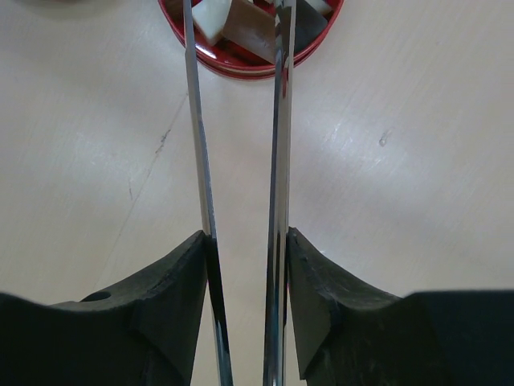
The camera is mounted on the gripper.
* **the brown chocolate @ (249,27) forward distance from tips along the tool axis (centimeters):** 9.7
